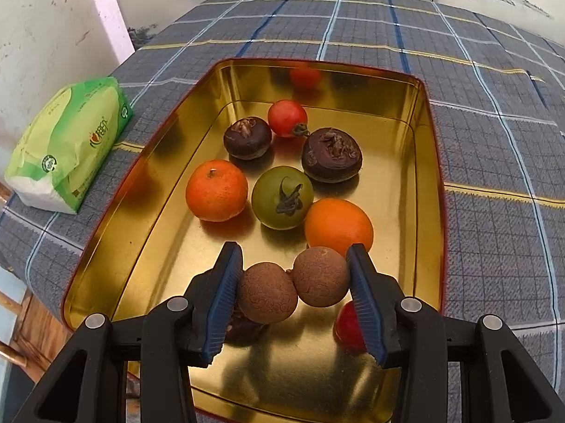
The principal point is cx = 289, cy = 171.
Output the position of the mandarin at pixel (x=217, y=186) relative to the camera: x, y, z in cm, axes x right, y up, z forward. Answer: [-4.4, -0.6, 16.4]
